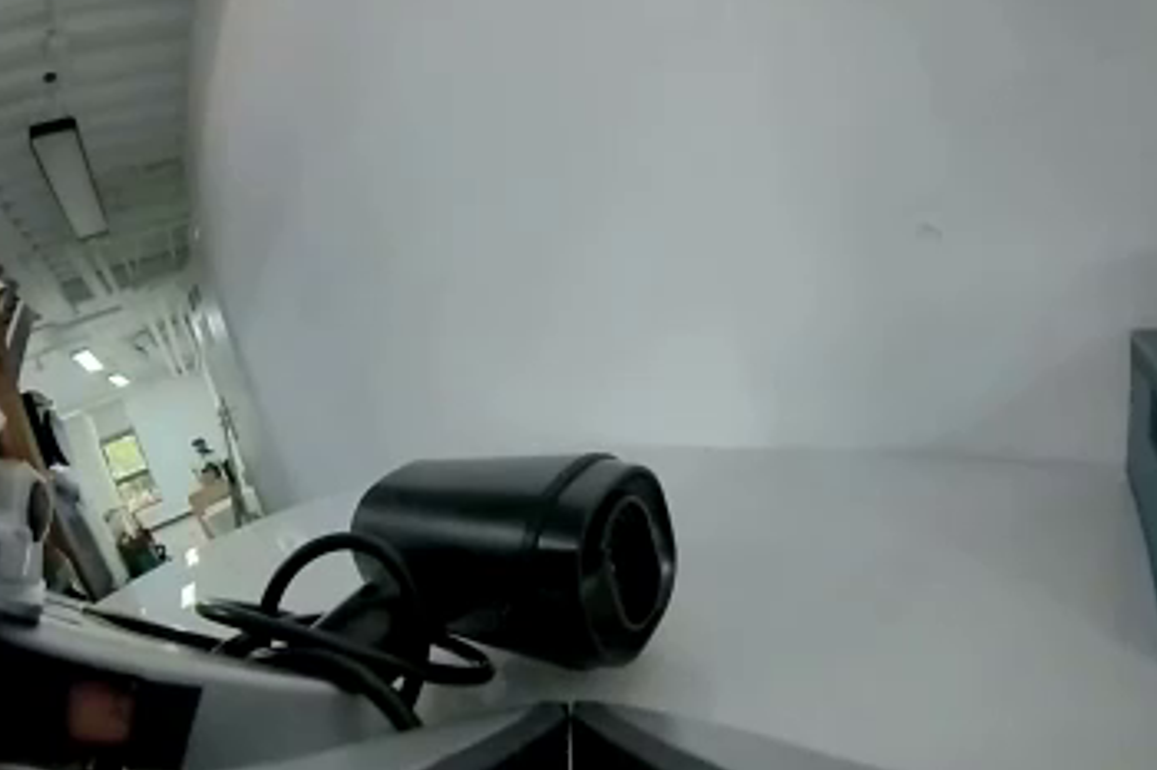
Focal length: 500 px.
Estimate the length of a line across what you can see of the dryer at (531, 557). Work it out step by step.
Actual span: about 10.8 cm
Endpoints: (350, 546), (676, 567)
Apparent span = sqrt((676 - 350)^2 + (567 - 546)^2) = 327 px
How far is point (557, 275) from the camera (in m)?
0.429
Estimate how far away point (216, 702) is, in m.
0.083
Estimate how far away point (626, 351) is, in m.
0.401
